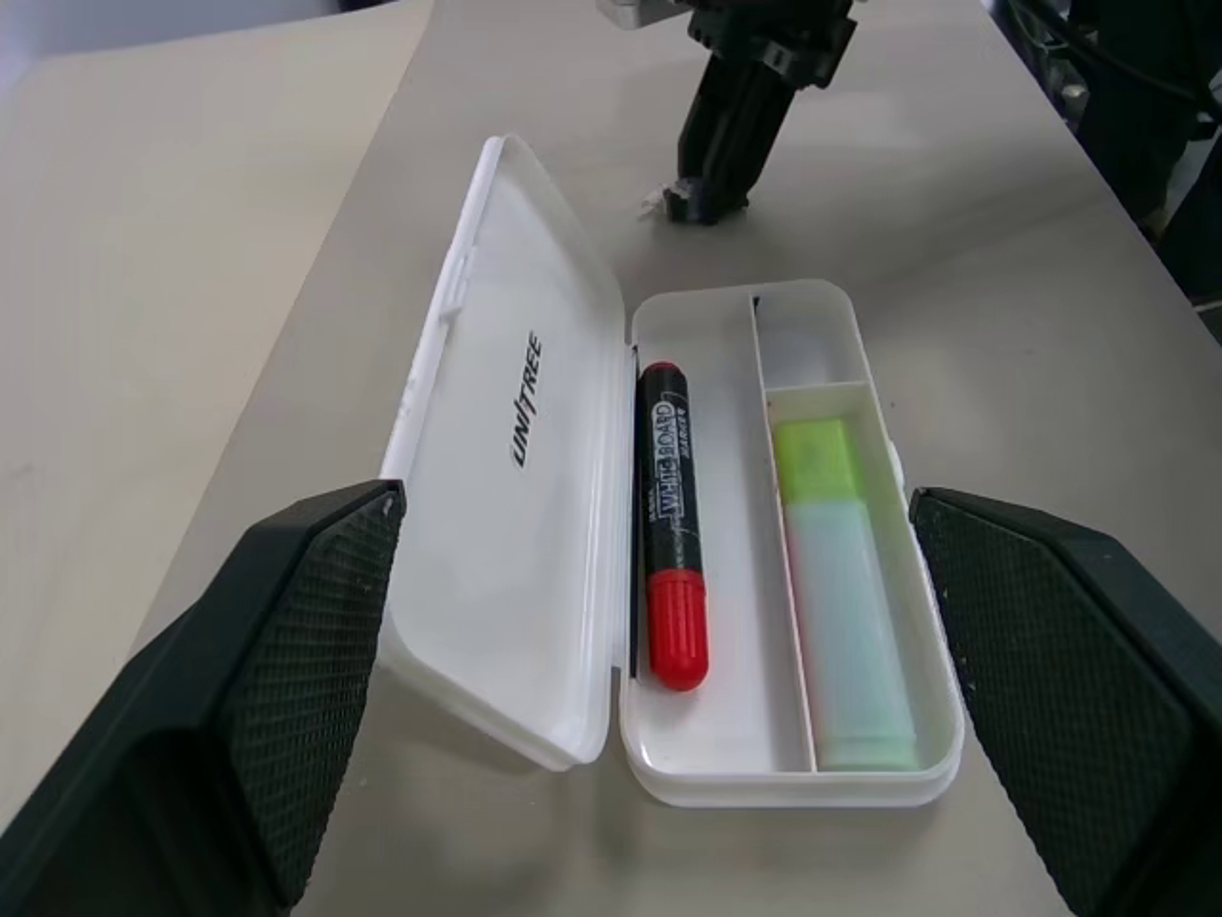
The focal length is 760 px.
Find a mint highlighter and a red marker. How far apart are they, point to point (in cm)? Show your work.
Mint highlighter: pixel (835, 572), depth ≈ 22.2 cm
Red marker: pixel (669, 526), depth ≈ 22.5 cm
Difference in the image plane ≈ 5.1 cm
Depth difference = 22.5 − 22.2 = 0.3 cm
Total distance = √(difference in the image plane² + depth difference²) = √(5.1² + 0.3²) = 5.1 cm
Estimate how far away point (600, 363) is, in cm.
27.2
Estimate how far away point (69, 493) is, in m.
0.308
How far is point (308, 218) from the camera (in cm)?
41.1
